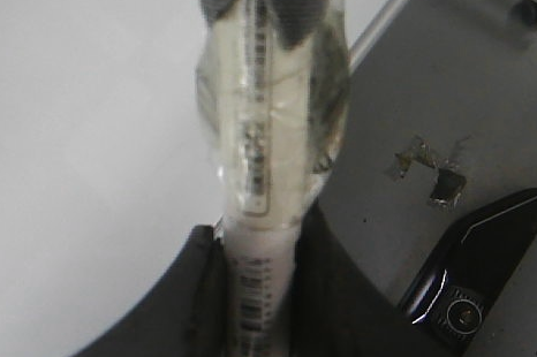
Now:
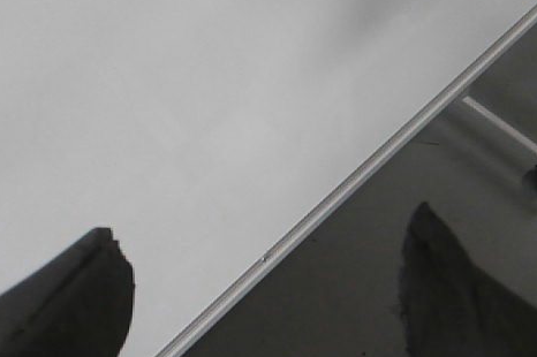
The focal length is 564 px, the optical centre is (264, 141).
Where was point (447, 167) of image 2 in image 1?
[429, 15]
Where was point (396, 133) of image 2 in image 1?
[381, 9]
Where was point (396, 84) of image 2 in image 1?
out of view
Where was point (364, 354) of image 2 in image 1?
[365, 220]
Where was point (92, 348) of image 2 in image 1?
on the gripper
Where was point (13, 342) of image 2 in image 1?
on the gripper
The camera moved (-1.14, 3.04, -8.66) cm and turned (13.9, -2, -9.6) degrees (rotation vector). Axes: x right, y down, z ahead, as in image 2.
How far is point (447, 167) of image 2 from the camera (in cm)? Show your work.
Same point in image 1: (429, 15)
Lens distortion: small
Without the rotation = (429, 15) rotated by (-13.9, 2, 9.6) degrees = (455, 183)
Shift in y = 183 - 167 = 16 px
Pixels from centre = 183 - 141 = 42 px
Depth = (focal length * move down - pixels from centre * move ahead) / shift = (564 * 3.04 - 42 * (-8.66)) / 16 = (1714.56 - (-363.72)) / 16 = 2078.28 / 16 = 129.9 cm
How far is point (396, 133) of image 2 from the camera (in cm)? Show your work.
Same point in image 1: (381, 9)
Lens distortion: small
Without the rotation = (381, 9) rotated by (-13.9, 2, 9.6) degrees = (408, 170)
Shift in y = 170 - 133 = 37 px
Pixels from centre = 170 - 141 = 29 px
Depth = (focal length * move down - pixels from centre * move ahead) / shift = (564 * 3.04 - 29 * (-8.66)) / 37 = (1714.56 - (-251.14)) / 37 = 1965.7 / 37 = 53.1 cm
